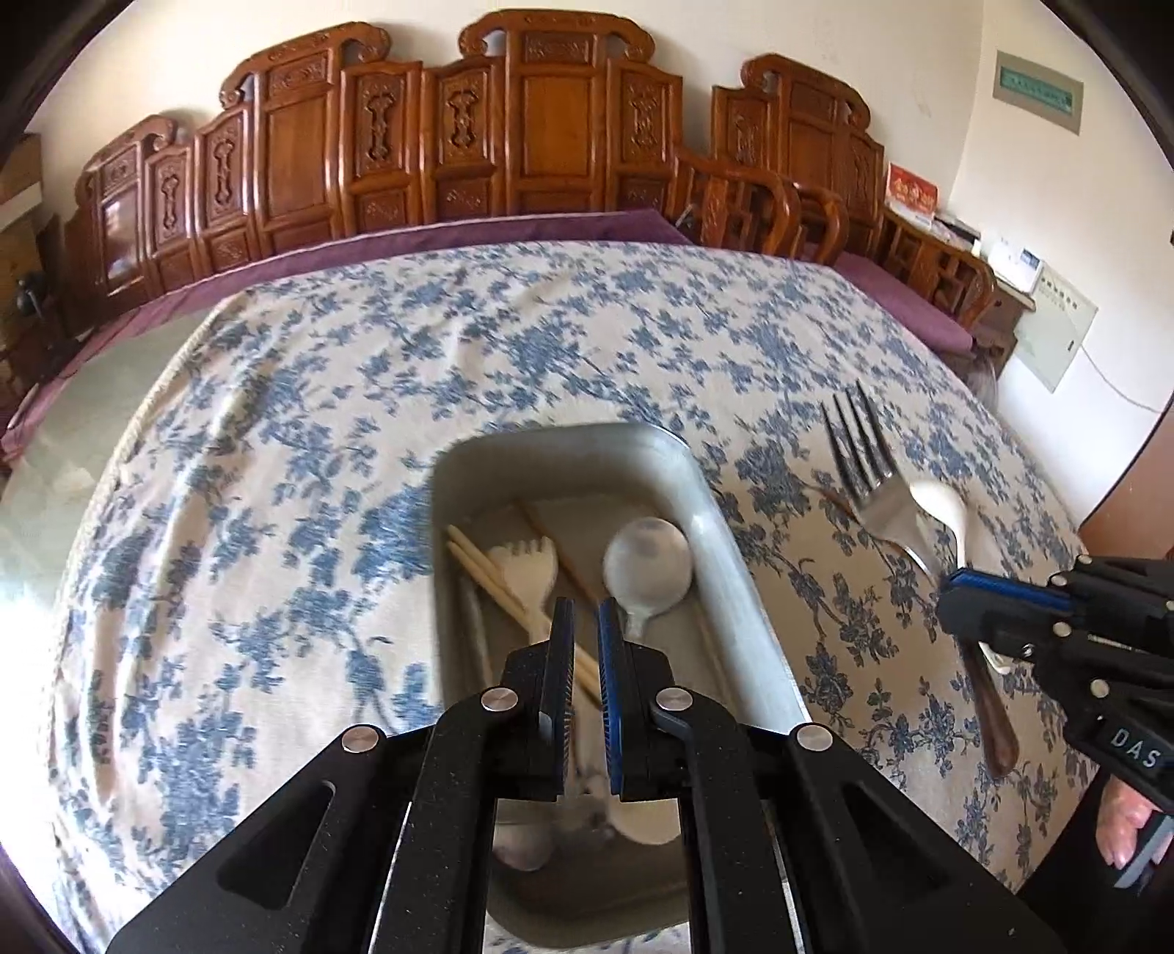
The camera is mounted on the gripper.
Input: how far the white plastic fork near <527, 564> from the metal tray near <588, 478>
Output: 6.3 cm.
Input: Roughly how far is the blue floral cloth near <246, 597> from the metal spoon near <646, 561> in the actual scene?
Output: 22.0 cm.
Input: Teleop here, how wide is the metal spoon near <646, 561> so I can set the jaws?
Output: 4.3 cm.
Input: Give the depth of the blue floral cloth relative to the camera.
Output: 19.5 cm.
